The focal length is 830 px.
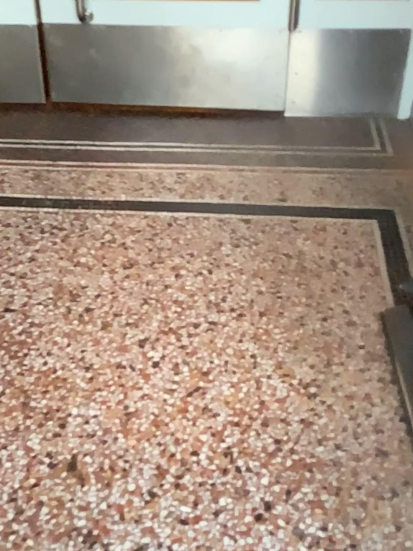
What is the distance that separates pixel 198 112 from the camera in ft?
9.42

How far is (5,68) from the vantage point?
2830 millimetres

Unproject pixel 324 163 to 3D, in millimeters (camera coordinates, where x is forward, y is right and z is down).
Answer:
(2639, 373, -355)

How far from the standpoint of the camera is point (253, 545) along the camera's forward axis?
62.9 inches

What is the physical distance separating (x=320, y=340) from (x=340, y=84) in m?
1.13

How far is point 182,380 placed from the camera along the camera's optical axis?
192 cm

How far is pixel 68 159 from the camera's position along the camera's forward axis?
2638mm

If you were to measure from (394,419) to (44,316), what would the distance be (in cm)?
86

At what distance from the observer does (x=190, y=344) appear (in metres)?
2.01

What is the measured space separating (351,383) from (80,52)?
1.54 meters

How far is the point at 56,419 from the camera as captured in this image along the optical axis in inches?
71.8

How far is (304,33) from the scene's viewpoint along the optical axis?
269 cm

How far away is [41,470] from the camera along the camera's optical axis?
1719 millimetres

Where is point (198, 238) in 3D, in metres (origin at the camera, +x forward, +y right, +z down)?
(2.33, -0.02, -0.10)

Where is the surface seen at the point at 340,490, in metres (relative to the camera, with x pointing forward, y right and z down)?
(1.69, 0.26, 0.41)
